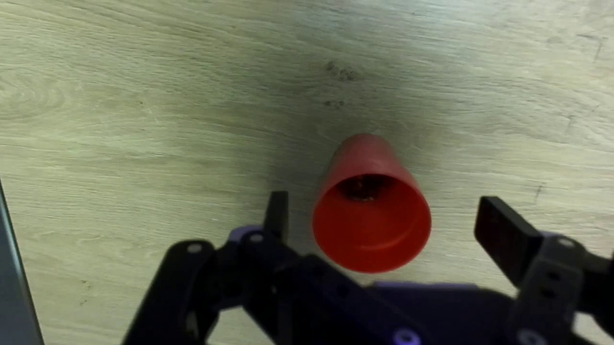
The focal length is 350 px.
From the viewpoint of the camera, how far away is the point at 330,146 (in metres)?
0.31

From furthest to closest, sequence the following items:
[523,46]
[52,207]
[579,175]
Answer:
[52,207], [579,175], [523,46]

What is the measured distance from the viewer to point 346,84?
0.29m

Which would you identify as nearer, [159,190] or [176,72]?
[176,72]

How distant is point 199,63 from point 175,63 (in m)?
0.02

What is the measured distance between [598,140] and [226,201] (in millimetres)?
321

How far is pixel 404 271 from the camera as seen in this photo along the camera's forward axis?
0.35 m

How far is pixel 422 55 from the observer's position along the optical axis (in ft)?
0.89

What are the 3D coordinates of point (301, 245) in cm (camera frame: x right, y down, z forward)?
(-0.7, 7.1, 34.9)

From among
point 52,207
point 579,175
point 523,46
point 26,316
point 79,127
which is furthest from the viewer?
point 26,316

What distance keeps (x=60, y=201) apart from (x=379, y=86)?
337 millimetres

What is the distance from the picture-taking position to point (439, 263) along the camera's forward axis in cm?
34.1

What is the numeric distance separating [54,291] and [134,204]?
17.5 centimetres

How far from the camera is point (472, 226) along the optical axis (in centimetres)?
32.1

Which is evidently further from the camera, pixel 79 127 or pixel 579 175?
pixel 79 127

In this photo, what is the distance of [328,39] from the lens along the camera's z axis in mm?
274

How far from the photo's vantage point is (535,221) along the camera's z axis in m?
0.31

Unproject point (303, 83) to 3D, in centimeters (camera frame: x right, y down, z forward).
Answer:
(-0.5, -7.4, 28.9)

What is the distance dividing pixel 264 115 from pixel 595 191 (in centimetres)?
28.8

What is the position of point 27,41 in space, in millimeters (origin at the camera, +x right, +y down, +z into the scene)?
(-240, -113, 301)

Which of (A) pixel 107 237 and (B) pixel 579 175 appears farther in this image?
(A) pixel 107 237

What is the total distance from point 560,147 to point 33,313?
59.4 cm

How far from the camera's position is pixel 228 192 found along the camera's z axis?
0.34 m
